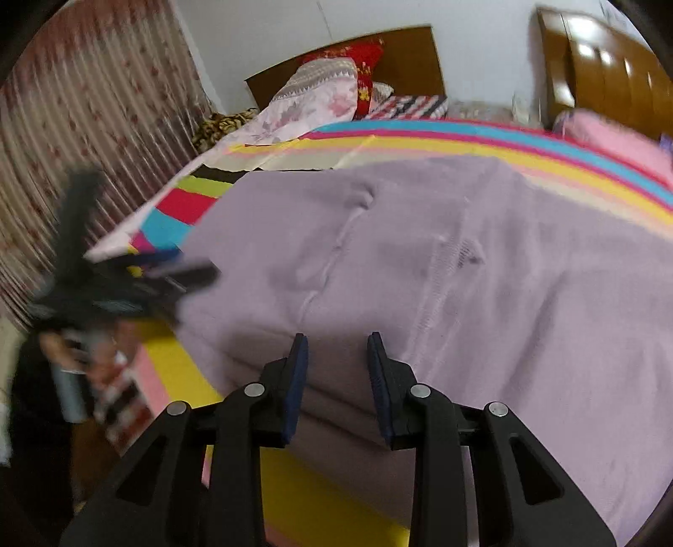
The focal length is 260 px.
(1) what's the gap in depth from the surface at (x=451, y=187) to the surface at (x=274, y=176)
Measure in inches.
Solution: 3.0
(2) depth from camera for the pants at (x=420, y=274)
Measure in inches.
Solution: 5.6
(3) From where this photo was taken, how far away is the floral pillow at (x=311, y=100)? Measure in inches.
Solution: 39.6
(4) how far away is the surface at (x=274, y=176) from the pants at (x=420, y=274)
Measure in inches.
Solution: 8.1
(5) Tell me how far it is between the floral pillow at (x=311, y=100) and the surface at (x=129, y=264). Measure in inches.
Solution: 45.9
